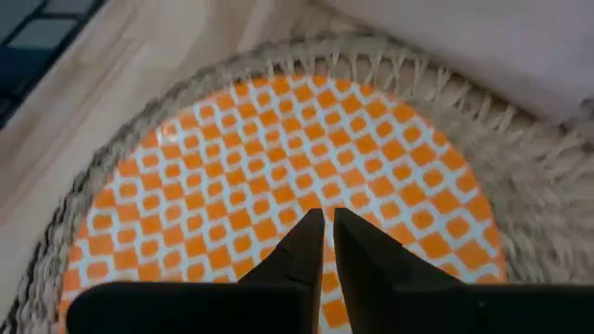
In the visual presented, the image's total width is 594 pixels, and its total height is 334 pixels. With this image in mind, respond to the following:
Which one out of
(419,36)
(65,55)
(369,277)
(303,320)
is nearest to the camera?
(303,320)

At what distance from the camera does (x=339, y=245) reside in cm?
9.4

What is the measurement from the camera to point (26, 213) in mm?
210

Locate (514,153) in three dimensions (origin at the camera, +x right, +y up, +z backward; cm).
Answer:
(13.2, 0.9, -18.2)

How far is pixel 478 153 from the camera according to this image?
18.3 cm

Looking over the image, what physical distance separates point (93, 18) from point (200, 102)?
0.770 feet

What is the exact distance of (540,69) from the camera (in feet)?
0.688

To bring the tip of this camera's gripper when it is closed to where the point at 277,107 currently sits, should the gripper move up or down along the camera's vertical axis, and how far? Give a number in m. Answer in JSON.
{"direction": "up", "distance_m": 0.060}

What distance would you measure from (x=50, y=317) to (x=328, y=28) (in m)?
0.280

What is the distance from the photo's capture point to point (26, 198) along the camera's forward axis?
0.709 ft

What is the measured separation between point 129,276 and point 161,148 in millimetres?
82

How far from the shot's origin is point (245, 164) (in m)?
0.185

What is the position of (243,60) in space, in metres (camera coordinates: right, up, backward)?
(-0.047, 0.092, -0.257)

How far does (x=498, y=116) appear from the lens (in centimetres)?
19.8

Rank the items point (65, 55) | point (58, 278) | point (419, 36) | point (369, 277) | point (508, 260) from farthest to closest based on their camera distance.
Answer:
point (65, 55) → point (419, 36) → point (58, 278) → point (508, 260) → point (369, 277)

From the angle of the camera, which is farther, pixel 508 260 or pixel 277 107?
pixel 277 107

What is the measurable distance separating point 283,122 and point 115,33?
24.7cm

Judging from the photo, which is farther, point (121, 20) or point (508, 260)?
point (121, 20)

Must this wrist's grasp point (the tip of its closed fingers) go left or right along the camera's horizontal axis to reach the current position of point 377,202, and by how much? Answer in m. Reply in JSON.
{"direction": "right", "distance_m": 0.031}

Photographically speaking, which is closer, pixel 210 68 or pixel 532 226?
pixel 532 226

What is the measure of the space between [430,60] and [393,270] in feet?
0.698

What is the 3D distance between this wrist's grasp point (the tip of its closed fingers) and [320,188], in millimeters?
60

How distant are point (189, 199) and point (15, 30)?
34.9 centimetres

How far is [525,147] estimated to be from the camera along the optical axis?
184 mm

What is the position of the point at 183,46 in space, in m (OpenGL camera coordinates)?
(-0.110, 0.116, -0.284)

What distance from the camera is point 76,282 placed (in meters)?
0.164

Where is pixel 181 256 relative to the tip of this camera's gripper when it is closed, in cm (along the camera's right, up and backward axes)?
(-7.4, -2.9, -5.4)
